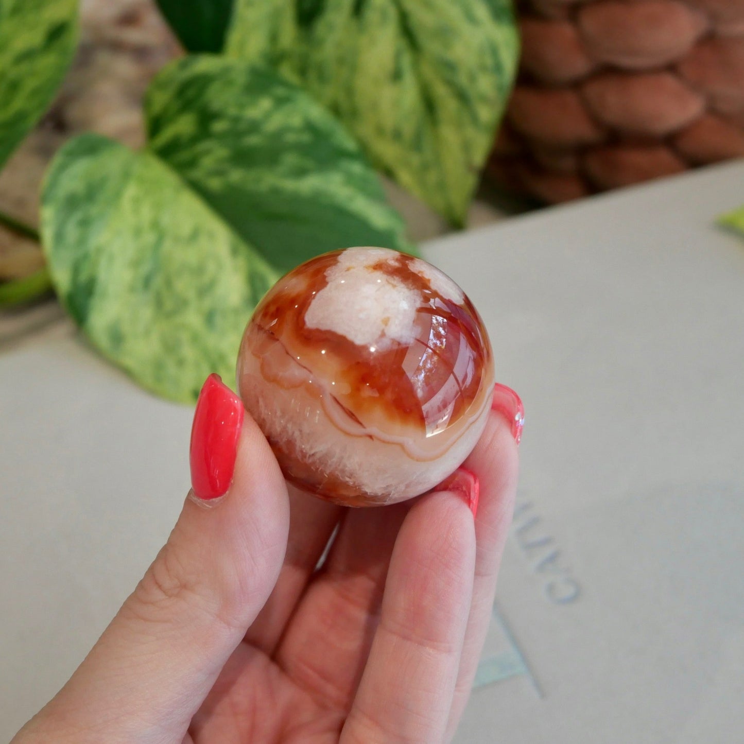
The camera depth at the polished stone sphere seen at (367, 375) is 6.3 inches.
The camera depth at the pothos leaf seen at (199, 218) is 10.1 inches.
The camera depth at the spot at pixel (243, 16) is 11.3 inches.
The camera depth at the spot at pixel (355, 23) is 11.1 inches.
The camera depth at the spot at pixel (144, 365) is 10.2 inches.
The camera depth at the spot at pixel (78, 365) is 10.9 inches.
The segment joining the polished stone sphere seen at (367, 375) and the pothos leaf seen at (199, 218) has a length of 4.3 inches.
A straight line from the spot at pixel (243, 16) to the spot at pixel (144, 365) would be 3.8 inches long.
